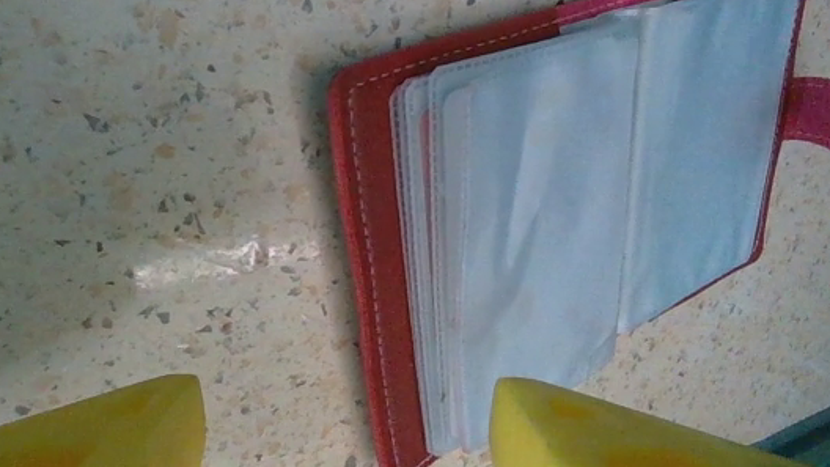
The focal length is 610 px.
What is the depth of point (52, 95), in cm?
9.1
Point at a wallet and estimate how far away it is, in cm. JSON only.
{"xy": [552, 172], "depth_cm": 13.5}
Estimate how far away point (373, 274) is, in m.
0.123
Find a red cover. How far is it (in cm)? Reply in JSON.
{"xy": [360, 90], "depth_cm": 10.8}
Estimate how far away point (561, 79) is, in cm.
12.7
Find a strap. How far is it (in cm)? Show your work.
Location: (811, 98)
Edges: (811, 77), (811, 142)
Size in the image = 142 - 77 = 65 px
Real size ≈ 2.0 cm
Depth = focal length × real size / size in the image = 610 × 2.0 / 65 = 18.8 cm
